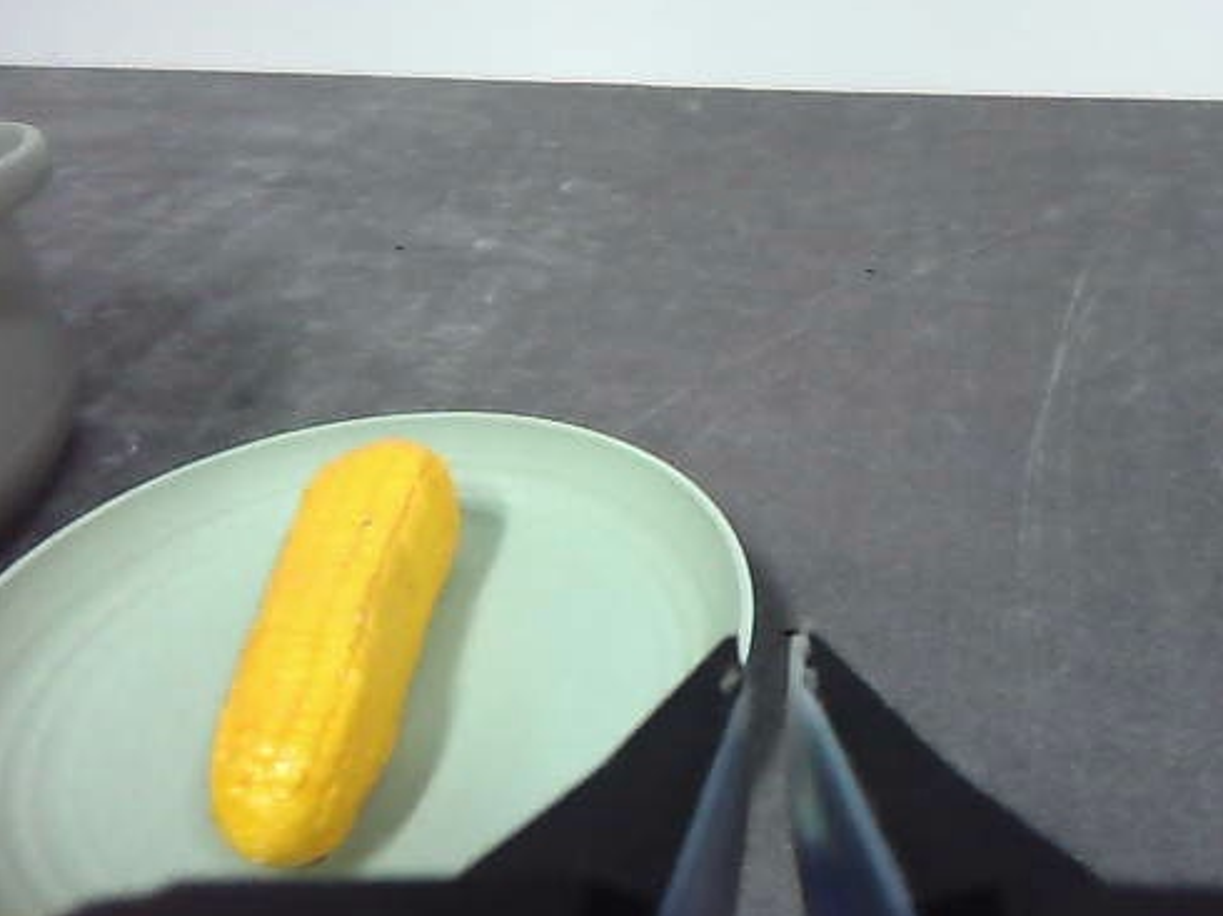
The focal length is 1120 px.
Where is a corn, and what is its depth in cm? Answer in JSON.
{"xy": [310, 722], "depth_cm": 24.3}
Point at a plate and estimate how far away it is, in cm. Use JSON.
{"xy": [597, 580], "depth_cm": 32.7}
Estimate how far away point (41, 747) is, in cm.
27.6
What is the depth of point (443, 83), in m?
0.79
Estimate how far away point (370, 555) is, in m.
0.28
